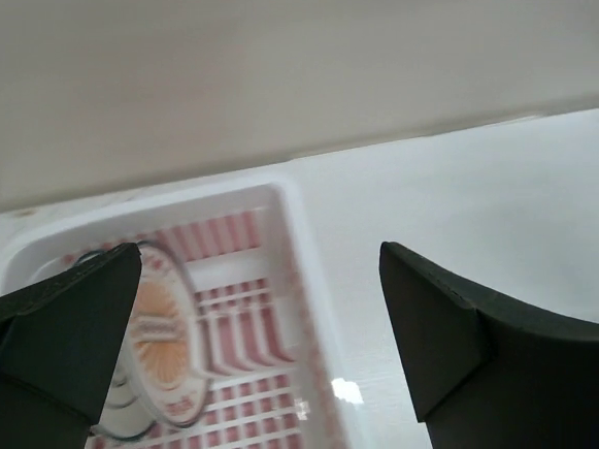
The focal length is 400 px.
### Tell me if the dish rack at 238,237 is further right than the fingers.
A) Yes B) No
B

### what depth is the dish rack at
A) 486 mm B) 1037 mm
A

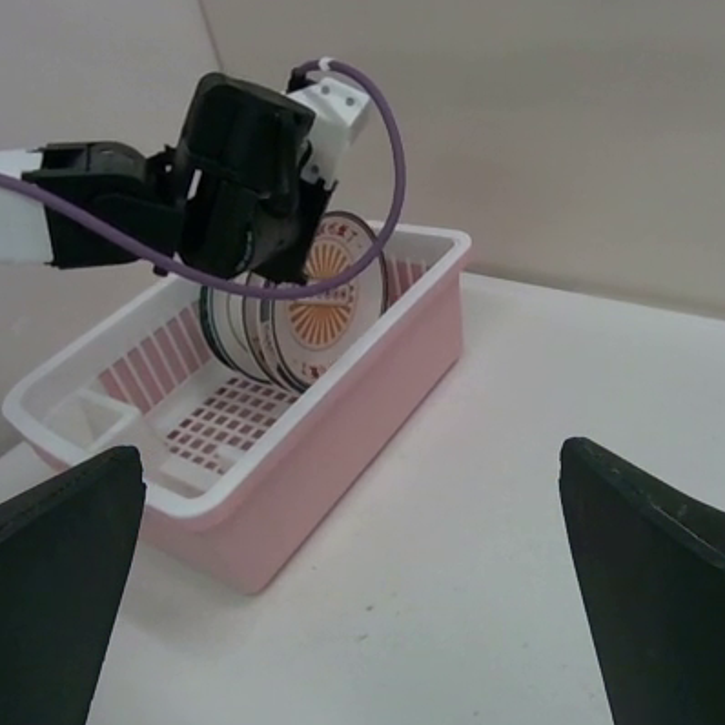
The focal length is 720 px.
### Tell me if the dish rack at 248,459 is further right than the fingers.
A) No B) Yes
A

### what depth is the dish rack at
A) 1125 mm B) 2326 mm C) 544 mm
C

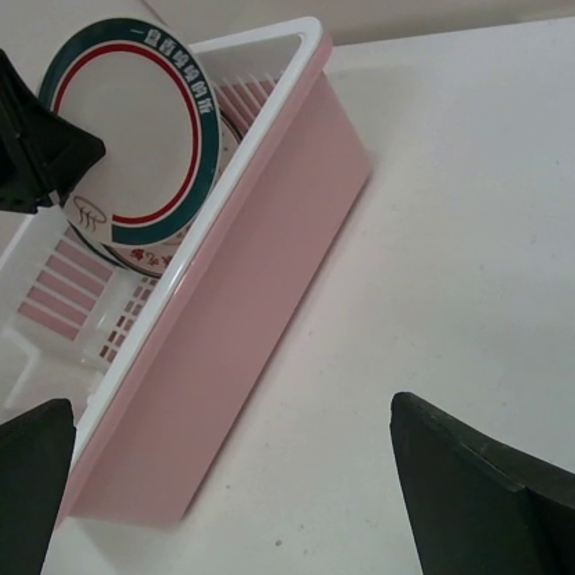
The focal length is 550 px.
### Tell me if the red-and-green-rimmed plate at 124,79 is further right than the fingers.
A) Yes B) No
B

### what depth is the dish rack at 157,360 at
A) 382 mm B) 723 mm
A

